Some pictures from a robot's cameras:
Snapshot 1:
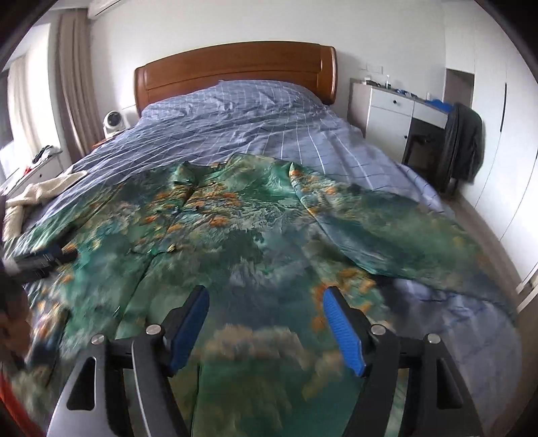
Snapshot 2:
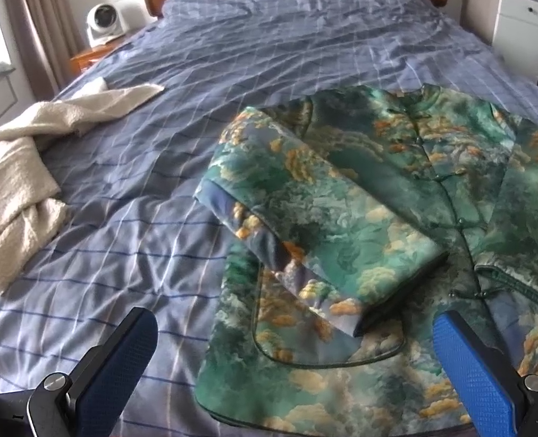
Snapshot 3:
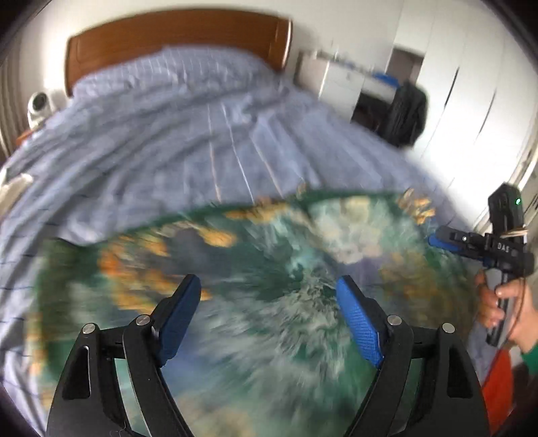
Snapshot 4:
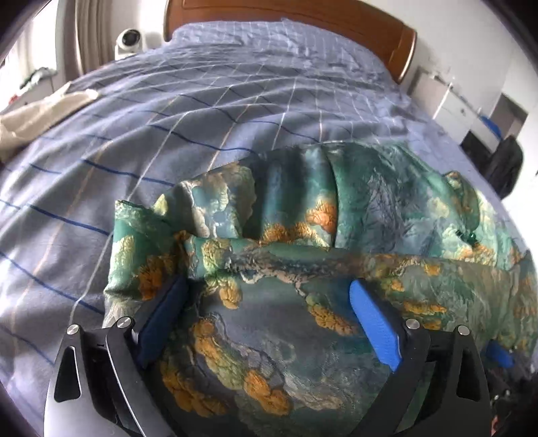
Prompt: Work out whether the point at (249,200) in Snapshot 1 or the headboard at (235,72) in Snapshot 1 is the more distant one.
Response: The headboard at (235,72) in Snapshot 1.

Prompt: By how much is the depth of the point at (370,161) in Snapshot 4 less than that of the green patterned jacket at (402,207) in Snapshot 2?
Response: 24.5 cm.

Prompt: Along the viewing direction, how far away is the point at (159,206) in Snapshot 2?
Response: 45.3 cm.

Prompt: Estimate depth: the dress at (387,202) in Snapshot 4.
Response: 12.0 cm.

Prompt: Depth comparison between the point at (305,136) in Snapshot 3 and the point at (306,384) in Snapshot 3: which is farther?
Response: The point at (305,136) in Snapshot 3.

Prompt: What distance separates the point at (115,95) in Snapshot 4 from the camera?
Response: 21.0 cm.

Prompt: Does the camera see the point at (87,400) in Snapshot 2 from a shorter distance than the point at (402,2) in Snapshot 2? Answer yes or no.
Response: Yes.

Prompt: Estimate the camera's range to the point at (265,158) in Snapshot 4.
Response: 12.8 cm.

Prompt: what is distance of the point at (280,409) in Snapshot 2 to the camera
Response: 23.4 cm.

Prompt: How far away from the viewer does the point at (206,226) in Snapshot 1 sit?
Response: 27.8 cm.

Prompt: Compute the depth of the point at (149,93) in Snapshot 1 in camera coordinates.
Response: 137.9 cm.

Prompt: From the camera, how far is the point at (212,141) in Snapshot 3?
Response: 41.0 cm.

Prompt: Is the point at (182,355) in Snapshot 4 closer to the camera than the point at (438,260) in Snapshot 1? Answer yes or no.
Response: Yes.

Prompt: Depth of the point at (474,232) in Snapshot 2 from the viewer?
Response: 33.8 cm.

